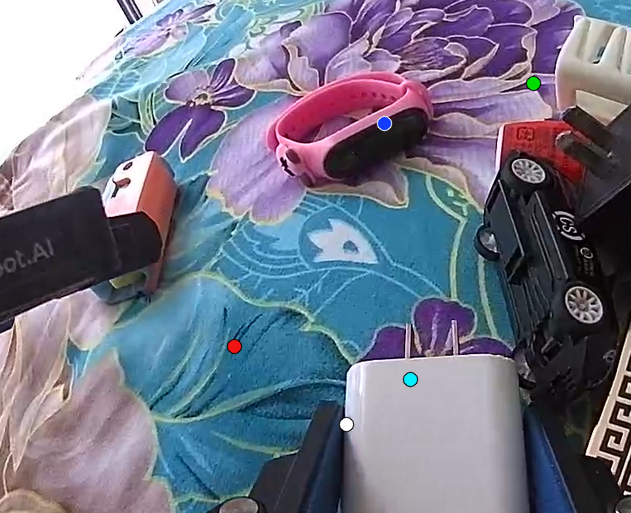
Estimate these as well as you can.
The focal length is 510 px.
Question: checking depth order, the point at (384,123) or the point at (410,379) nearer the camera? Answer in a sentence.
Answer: Depth-wise, of the point at (384,123) and the point at (410,379), the nearer is the point at (410,379).

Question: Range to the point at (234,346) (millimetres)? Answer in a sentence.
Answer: The point at (234,346) appears at a camera distance of 166 mm.

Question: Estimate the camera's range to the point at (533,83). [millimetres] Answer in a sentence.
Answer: By my estimate, the point at (533,83) is 194 mm from the camera.

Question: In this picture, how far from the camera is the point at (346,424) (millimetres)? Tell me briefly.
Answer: The point at (346,424) sits 111 mm from the camera.

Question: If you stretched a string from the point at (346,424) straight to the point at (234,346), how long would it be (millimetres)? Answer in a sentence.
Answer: The straight-line distance between the point at (346,424) and the point at (234,346) is 65 mm.

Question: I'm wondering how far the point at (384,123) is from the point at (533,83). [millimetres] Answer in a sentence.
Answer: Measured point to point, the point at (533,83) and the point at (384,123) are 71 mm apart.

